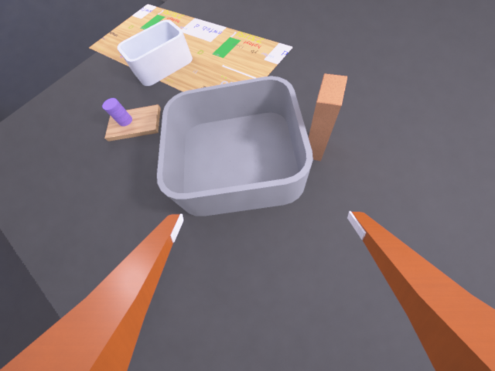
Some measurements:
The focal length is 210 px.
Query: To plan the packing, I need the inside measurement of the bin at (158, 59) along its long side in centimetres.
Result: 12.0 centimeters
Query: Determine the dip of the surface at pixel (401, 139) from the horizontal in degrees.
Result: 0 degrees
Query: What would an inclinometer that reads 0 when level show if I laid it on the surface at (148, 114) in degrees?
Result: 0 degrees
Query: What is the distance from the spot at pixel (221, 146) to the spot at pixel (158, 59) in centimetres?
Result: 25.2 centimeters
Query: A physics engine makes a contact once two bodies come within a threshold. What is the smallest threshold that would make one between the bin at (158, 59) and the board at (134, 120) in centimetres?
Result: 7.5 centimeters
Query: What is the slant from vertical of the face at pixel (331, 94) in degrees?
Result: 90 degrees
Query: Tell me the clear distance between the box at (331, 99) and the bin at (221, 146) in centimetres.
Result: 0.6 centimeters
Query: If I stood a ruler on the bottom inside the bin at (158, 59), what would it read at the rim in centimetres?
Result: 5.2 centimeters
